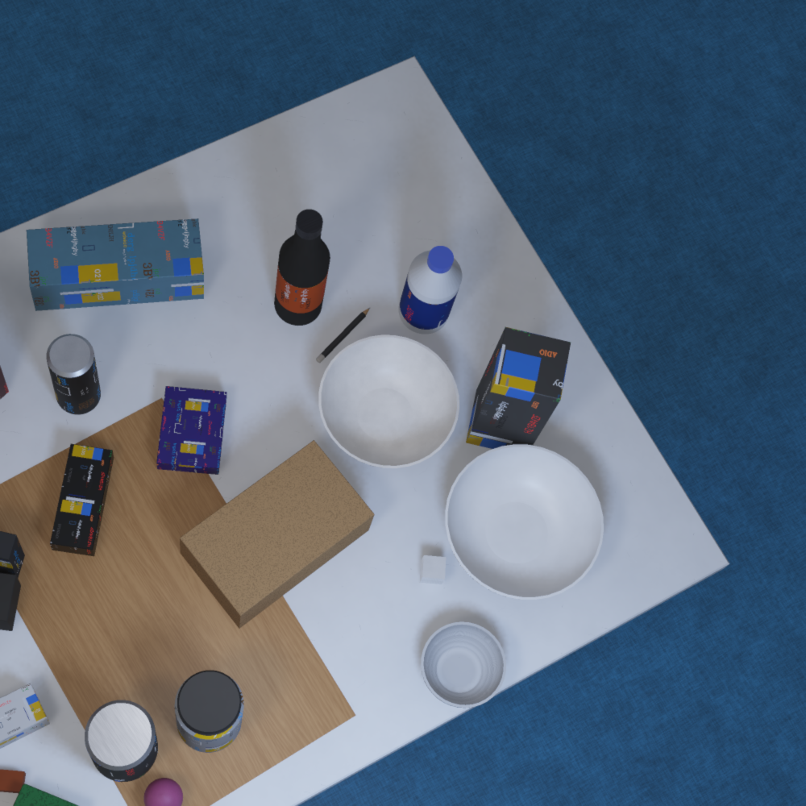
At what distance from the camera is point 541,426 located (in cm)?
185.3

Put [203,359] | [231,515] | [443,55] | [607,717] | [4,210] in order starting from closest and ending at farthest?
[231,515] → [203,359] → [607,717] → [4,210] → [443,55]

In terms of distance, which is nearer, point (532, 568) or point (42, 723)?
point (42, 723)

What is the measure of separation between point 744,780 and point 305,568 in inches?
49.27

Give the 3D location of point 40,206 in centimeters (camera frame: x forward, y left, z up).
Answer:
(295.9, 67.2, 36.4)

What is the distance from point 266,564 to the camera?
5.905 ft

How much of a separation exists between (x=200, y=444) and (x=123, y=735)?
0.368 metres

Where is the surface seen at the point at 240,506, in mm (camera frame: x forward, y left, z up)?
(1819, 185, -118)

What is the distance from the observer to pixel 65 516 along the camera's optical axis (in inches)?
72.20

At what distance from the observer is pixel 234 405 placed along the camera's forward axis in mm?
1937

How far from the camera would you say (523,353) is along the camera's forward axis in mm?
1779

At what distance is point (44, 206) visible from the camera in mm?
2960

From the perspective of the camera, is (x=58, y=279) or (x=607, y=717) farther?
(x=607, y=717)

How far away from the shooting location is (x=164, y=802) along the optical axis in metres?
1.728

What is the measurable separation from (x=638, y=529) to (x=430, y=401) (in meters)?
0.298

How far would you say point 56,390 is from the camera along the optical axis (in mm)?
1850

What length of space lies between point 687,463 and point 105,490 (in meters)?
1.386
